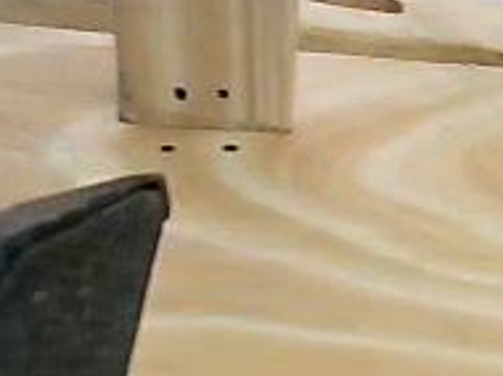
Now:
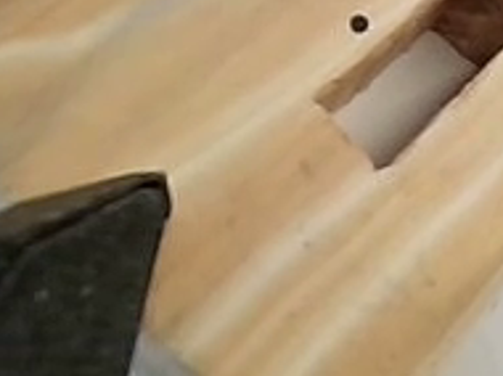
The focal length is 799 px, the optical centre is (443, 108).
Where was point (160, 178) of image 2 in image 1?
on the gripper
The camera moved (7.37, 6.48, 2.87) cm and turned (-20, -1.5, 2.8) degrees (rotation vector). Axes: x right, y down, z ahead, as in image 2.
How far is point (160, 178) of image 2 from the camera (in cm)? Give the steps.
Same point in image 1: it moves with the camera, so can't triangulate
Depth by eye ≈ 9.6 cm
